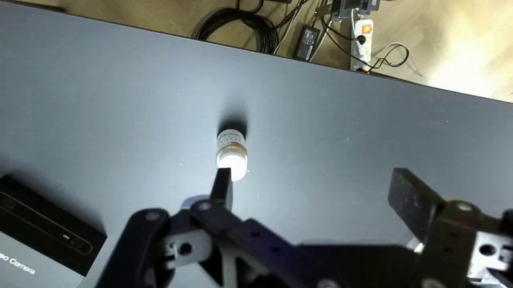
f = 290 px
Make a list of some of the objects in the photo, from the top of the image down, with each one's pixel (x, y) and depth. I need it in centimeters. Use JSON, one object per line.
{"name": "white power strip", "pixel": [364, 28], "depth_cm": 137.1}
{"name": "black coiled cable", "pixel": [268, 39], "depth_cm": 138.2}
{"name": "black power adapter", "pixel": [305, 46], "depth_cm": 139.5}
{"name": "small white-capped bottle", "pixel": [232, 153], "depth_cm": 41.7}

